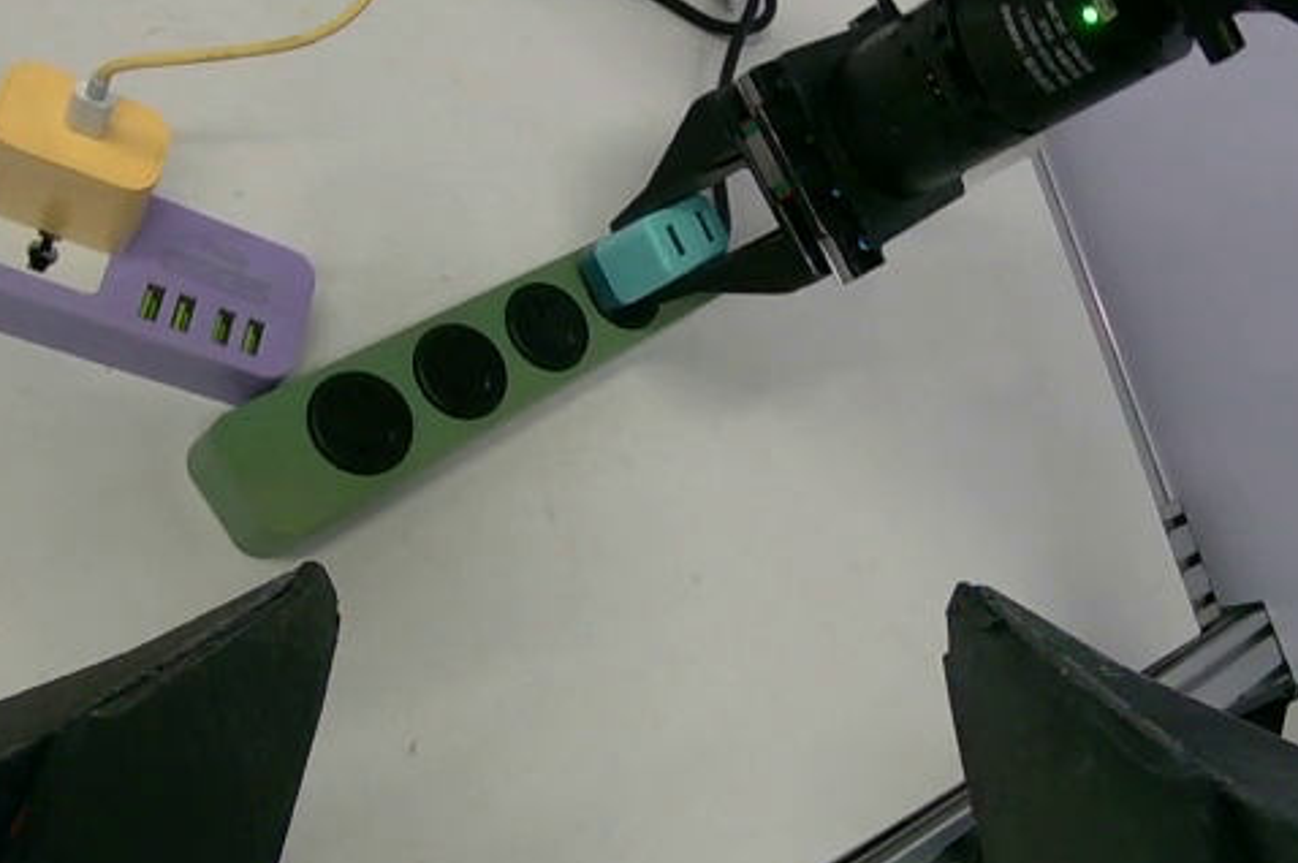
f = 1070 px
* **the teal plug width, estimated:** 2.5 centimeters.
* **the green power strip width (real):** 4.6 centimeters.
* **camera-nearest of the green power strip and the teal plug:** The green power strip.
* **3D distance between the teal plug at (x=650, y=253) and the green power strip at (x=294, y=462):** 15.0 centimeters.
